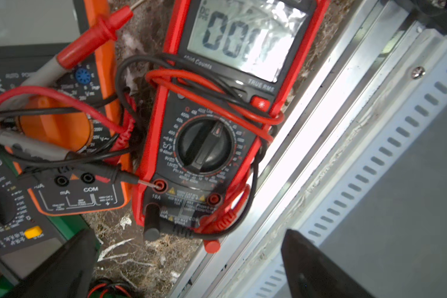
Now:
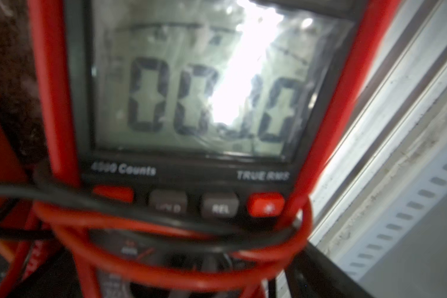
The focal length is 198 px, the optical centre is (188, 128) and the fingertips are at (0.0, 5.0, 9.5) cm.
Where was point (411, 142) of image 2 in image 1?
[363, 115]
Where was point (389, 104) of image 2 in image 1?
[347, 84]
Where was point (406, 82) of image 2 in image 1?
[357, 70]
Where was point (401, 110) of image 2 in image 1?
[356, 91]
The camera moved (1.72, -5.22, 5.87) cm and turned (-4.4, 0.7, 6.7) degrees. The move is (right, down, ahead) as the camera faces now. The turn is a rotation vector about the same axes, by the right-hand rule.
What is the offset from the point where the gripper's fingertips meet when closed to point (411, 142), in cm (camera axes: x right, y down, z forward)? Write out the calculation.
Same point in image 1: (363, 115)
Lens distortion: small
Corrected for the turn = (363, 115) rotated by (4.4, -0.7, -6.7) degrees = (357, 80)
Disparity in y = 80 − 142 = -62 px
Pixels from centre = 80 − 128 = -48 px
Depth = (focal length × move down − pixels from centre × move ahead) / disparity = (198 × (-5.22) − (-48) × 5.87) / (-62) = (-1033.56 − (-281.76)) / (-62) = -751.8 / (-62) = 12.1 cm
Right of the camera = (x − centre x) × depth / focal length = (411 − 188) × 12.1 / 198 = 13.6 cm
Down from the camera = (y − centre y) × depth / focal length = (142 − 128) × 12.1 / 198 = 0.9 cm
From the fingertips = (right, down, depth) − fingertips = (13.6, 0.9, 12.1) − (0.0, 5.0, 9.5) = (13.6, -4.1, 2.6) cm
Between the fingers? no
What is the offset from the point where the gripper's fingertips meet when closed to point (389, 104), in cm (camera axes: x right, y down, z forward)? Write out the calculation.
Same point in image 1: (347, 84)
Lens distortion: small
Corrected for the turn = (347, 84) rotated by (4.4, -0.7, -6.7) degrees = (340, 50)
Disparity in y = 50 − 104 = -54 px
Pixels from centre = 50 − 128 = -78 px
Depth = (focal length × move down − pixels from centre × move ahead) / disparity = (198 × (-5.22) − (-78) × 5.87) / (-54) = (-1033.56 − (-457.86)) / (-54) = -575.7 / (-54) = 10.7 cm
Right of the camera = (x − centre x) × depth / focal length = (389 − 188) × 10.7 / 198 = 10.9 cm
Down from the camera = (y − centre y) × depth / focal length = (104 − 128) × 10.7 / 198 = -1.3 cm
From the fingertips = (right, down, depth) − fingertips = (10.9, -1.3, 10.7) − (0.0, 5.0, 9.5) = (10.9, -6.3, 1.2) cm
Between the fingers? no
